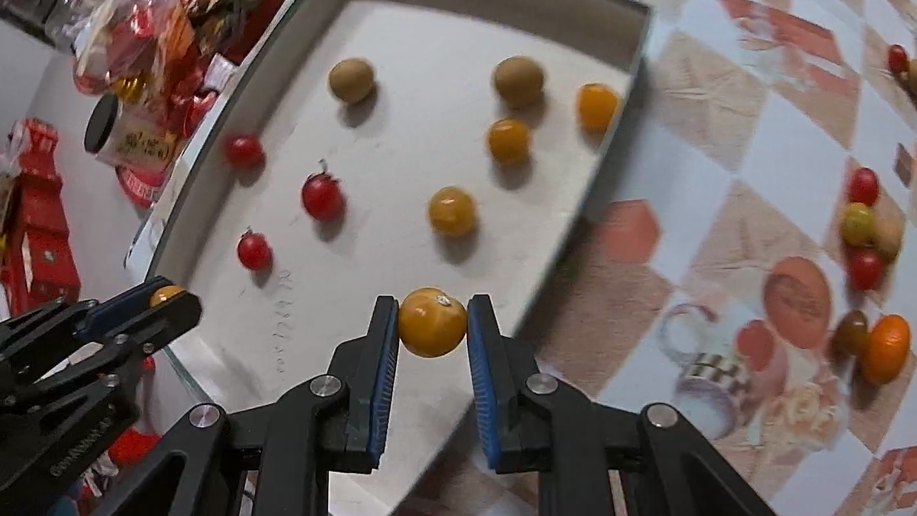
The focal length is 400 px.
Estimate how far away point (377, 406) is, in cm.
7.4
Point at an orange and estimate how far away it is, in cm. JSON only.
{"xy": [431, 321], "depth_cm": 11.1}
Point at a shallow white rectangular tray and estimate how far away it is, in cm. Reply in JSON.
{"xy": [434, 19], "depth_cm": 23.0}
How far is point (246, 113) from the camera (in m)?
0.242
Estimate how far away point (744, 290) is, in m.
0.145
